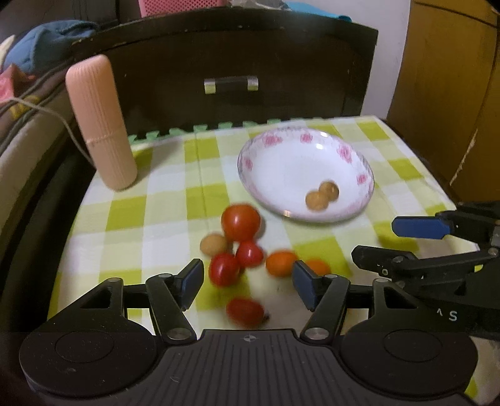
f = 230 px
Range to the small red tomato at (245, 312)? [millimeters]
188 mm.
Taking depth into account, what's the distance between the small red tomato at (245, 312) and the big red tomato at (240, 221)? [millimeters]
90 mm.
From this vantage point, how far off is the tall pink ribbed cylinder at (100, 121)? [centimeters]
21.9 cm.
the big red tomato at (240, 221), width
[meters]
0.042 m.
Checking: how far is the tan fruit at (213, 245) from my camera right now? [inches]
9.1 in.
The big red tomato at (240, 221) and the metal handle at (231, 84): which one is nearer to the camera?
The big red tomato.
